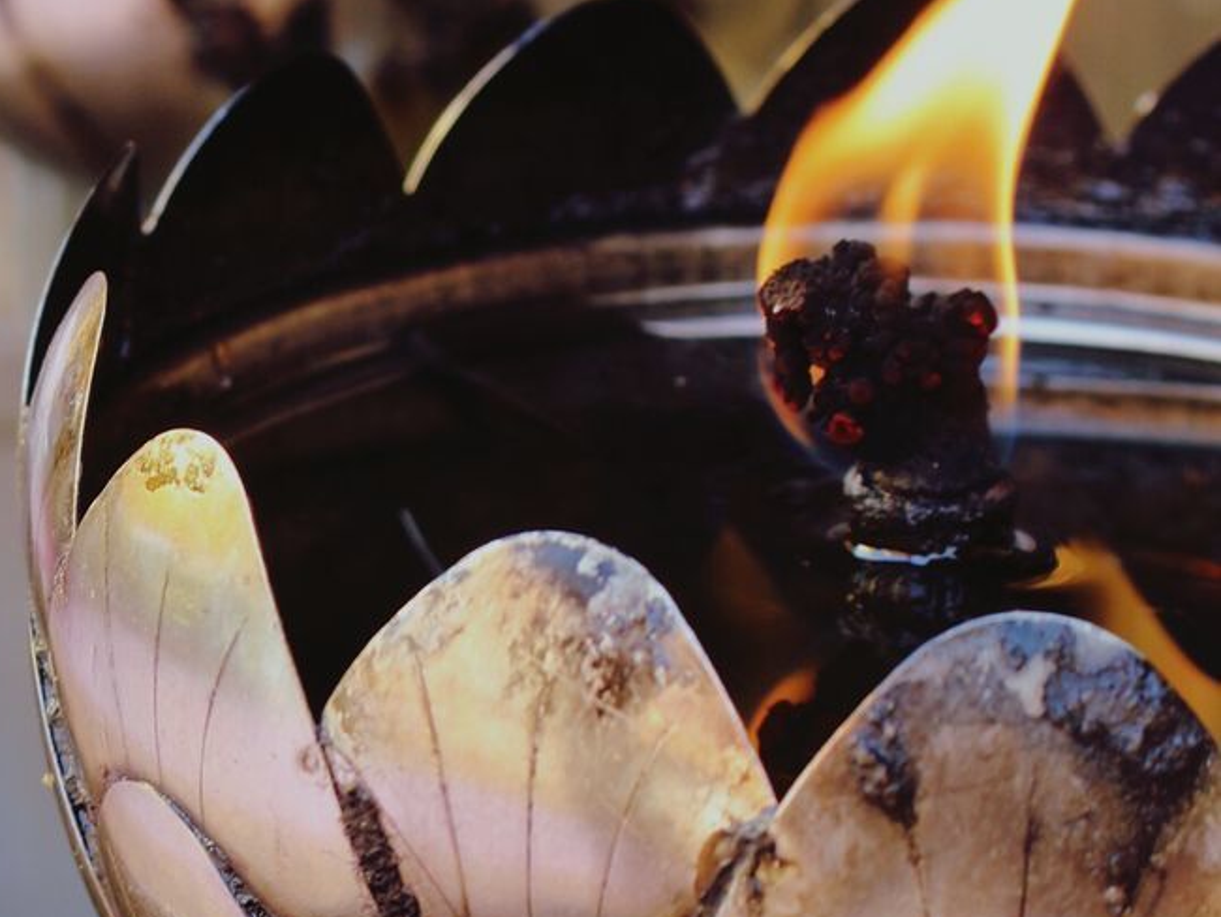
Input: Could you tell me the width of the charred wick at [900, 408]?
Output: I'd say 2.5 centimetres.
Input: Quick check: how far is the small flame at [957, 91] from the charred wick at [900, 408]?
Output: My estimate is 6.3 centimetres.
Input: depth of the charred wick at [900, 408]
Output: 47.3 centimetres, roughly.
